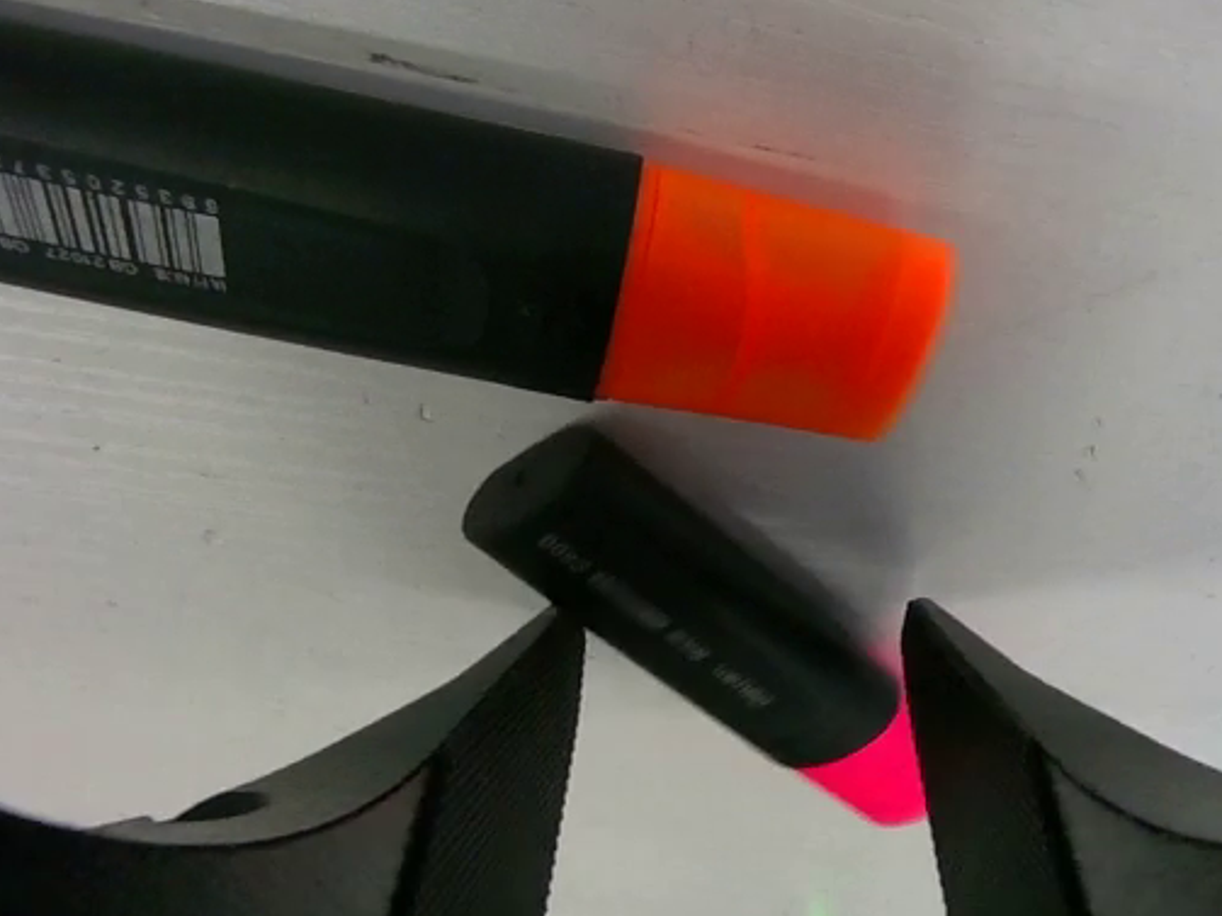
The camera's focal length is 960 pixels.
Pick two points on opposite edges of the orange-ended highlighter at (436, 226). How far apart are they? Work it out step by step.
Actual size ≈ 2.4 cm
Opposite edges: (410, 362), (458, 117)
Size in the image = sqrt((458 - 410)^2 + (362 - 117)^2) = 250 px
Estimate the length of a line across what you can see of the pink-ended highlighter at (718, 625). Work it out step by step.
Actual size ≈ 2.6 cm
Opposite edges: (674, 689), (773, 548)
Size in the image = sqrt((773 - 674)^2 + (689 - 548)^2) = 172 px
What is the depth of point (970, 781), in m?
0.10
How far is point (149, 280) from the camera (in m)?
0.09
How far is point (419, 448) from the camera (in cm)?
12.3
